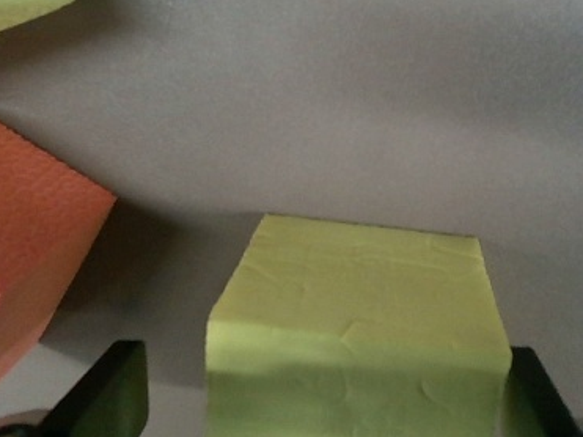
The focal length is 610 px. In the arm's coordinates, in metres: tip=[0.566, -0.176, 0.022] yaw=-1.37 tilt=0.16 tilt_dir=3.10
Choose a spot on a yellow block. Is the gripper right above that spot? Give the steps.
Yellow block: at (354, 370)
Spot straight below the gripper: (324, 378)
Error right in the picture ≈ 0.010 m
Error up in the picture ≈ 0.024 m
Picture right, in the arm's axes = (cos(yaw), sin(yaw)) = (cos(-1.37), sin(-1.37)) = (0.199, -0.980)
Picture up, in the arm's axes = (-sin(yaw), cos(yaw)) = (0.980, 0.199)
Move = error right * picture right + error up * picture up = 0.010 * (0.199, -0.980) + 0.024 * (0.980, 0.199) = (0.026, -0.005) m
Goal = tip + move = (0.566, -0.176) + (0.026, -0.005) = (0.592, -0.181) m
Distance to move = sqrt(0.026^2 + (-0.005)^2) = 0.026 m
Lined up (within 0.02 m)? 0.026 >= 0.02, so no
